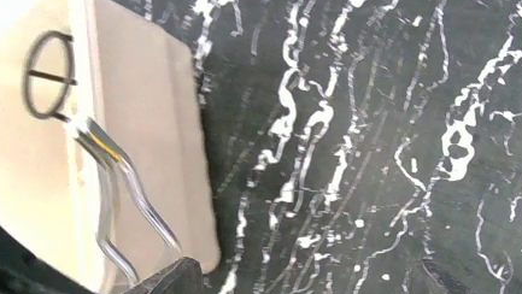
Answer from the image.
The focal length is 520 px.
How far does the hand need to go straight ahead to be even with the beige bin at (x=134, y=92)? Tell me briefly.
Roughly 286 mm ahead of the tips.
Quick one: lateral offset from the jaws to the beige bin? Tell me briefly.
Estimate: 157 mm to the left.
